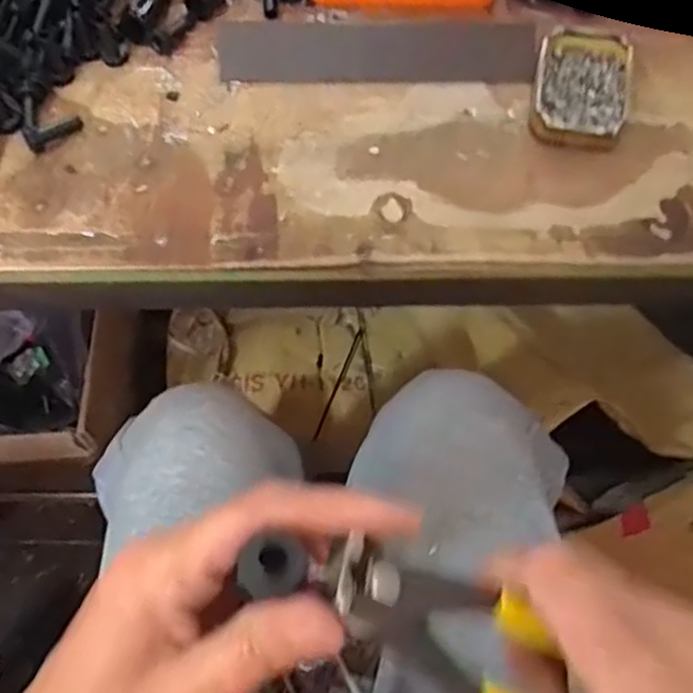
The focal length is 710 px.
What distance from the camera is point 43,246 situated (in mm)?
450

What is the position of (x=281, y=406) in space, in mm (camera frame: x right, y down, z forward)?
(-105, 97, 1145)

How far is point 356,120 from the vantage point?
0.486 meters

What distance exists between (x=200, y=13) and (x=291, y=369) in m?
0.721

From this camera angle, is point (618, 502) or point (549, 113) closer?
point (549, 113)

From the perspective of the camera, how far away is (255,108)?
19.39 inches

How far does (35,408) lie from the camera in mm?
985

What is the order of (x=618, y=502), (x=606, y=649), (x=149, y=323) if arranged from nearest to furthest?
(x=606, y=649)
(x=618, y=502)
(x=149, y=323)

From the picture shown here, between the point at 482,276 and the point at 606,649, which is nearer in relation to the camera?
the point at 606,649

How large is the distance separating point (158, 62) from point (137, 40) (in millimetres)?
23

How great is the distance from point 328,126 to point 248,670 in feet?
1.217

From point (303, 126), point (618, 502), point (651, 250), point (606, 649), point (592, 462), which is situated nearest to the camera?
point (606, 649)

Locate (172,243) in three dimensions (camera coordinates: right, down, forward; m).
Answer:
(-0.109, -0.064, 0.446)

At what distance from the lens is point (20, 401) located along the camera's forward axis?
986 millimetres

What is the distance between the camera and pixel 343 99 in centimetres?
49.4

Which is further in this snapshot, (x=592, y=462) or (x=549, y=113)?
(x=592, y=462)

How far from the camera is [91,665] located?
0.210 meters

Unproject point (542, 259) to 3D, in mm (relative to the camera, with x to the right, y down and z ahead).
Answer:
(118, -52, 430)

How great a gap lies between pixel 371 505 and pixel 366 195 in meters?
0.279

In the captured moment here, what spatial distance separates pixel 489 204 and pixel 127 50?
286 mm

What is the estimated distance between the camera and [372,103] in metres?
0.492

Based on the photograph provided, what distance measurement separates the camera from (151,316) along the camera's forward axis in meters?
1.306

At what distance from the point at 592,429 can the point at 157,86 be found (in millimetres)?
805
